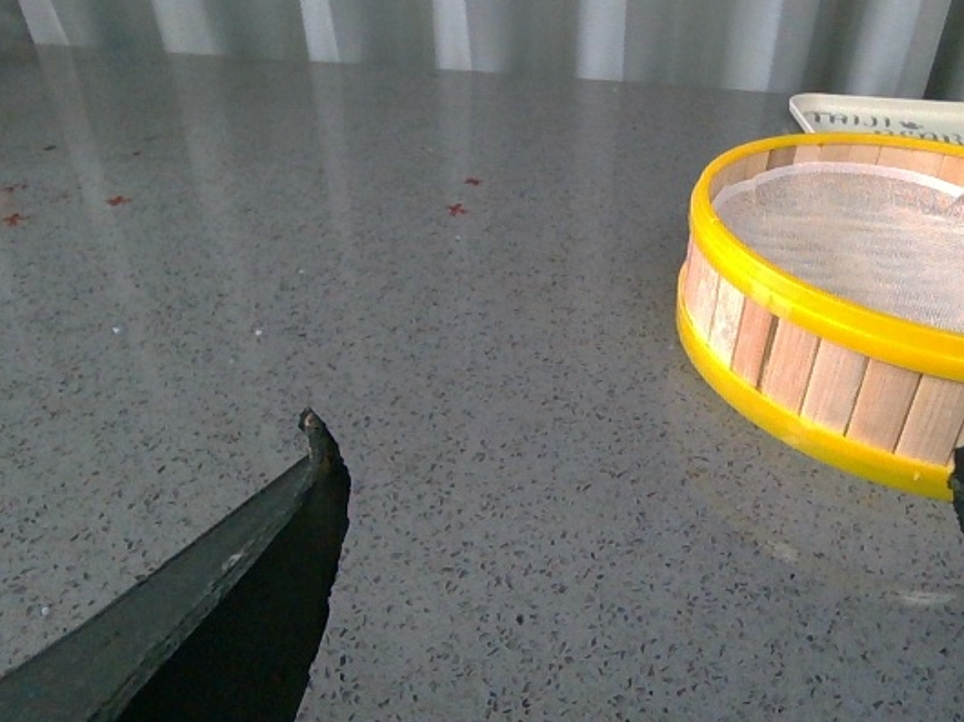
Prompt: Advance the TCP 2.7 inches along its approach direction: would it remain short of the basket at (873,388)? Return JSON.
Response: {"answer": true}

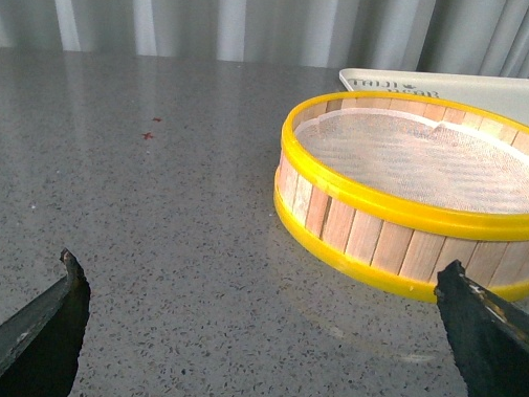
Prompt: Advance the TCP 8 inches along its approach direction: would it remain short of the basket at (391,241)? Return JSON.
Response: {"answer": false}

